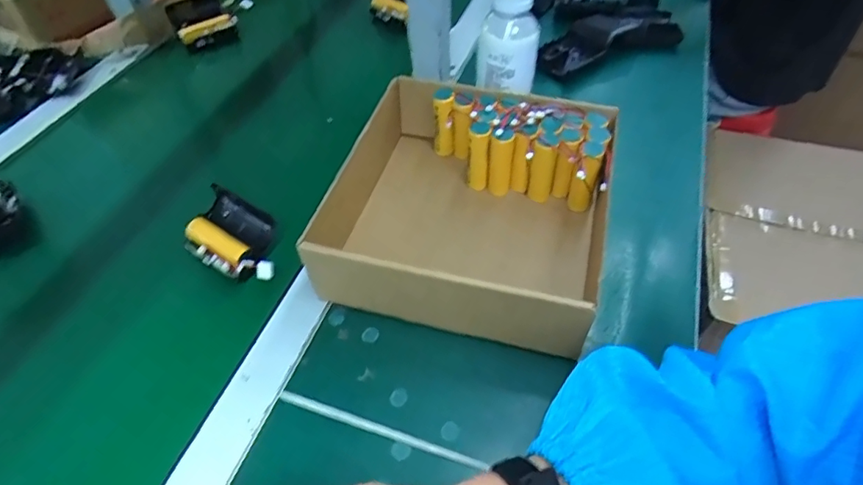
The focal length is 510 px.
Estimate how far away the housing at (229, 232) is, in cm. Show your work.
Edge pixels: (186, 224), (273, 275)
True size ≈ 9.3 cm
Apparent size = √((273 − 186)² + (275 − 224)²) = 101 px
Distance from the camera = focal length × true size ÷ apparent size = 510 × 9.3 ÷ 101 = 47.0 cm
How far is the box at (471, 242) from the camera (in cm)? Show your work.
Edge pixels: (301, 235), (599, 282)
True size ≈ 27.5 cm
Apparent size = √((599 − 301)² + (282 − 235)²) = 302 px
Distance from the camera = focal length × true size ÷ apparent size = 510 × 27.5 ÷ 302 = 46.4 cm
